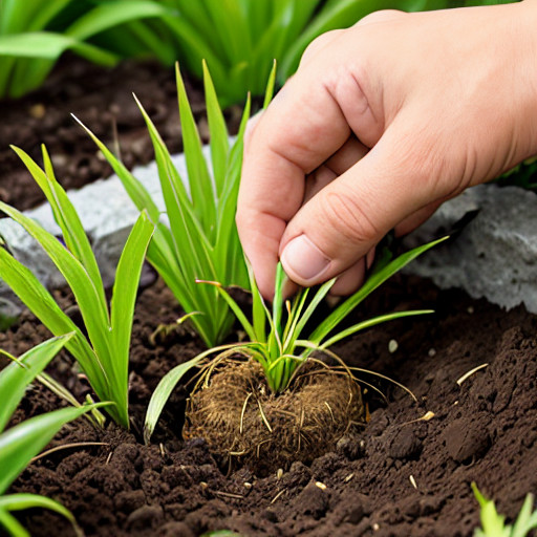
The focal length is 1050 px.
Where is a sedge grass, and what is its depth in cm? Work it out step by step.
Position in the image: (286, 328)
Edge pixels: (148, 406), (444, 238)
Size in pixels = √((444 - 148)² + (406 - 238)²) = 340 px
Actual size ≈ 12.0 cm
Distance from the camera = focal length × actual size / size in pixels = 1050 × 12.0 / 340 = 37.1 cm
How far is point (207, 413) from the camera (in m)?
0.366
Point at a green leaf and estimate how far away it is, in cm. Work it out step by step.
Position in the image: (127, 306)
Edge pixels: (123, 420), (144, 212)
Size in pixels = √((144 - 123)² + (420 - 212)²) = 209 px
Actual size ≈ 6.9 cm
Distance from the camera = focal length × actual size / size in pixels = 1050 × 6.9 / 209 = 34.7 cm
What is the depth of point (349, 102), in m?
0.370
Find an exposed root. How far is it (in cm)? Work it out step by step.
Position in the image: (270, 414)
Edge pixels: (186, 414), (362, 412)
Size in pixels = √((362 - 186)² + (414 - 412)²) = 176 px
Actual size ≈ 6.1 cm
Distance from the camera = focal length × actual size / size in pixels = 1050 × 6.1 / 176 = 36.4 cm
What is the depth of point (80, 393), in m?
0.383
